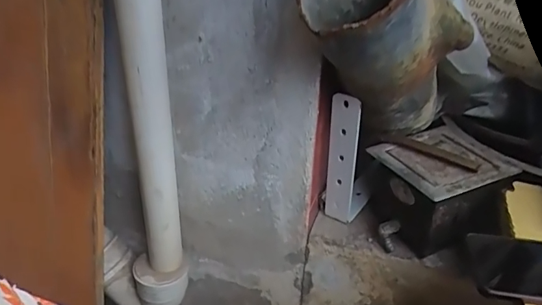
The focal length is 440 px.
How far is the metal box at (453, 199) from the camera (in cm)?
59.7
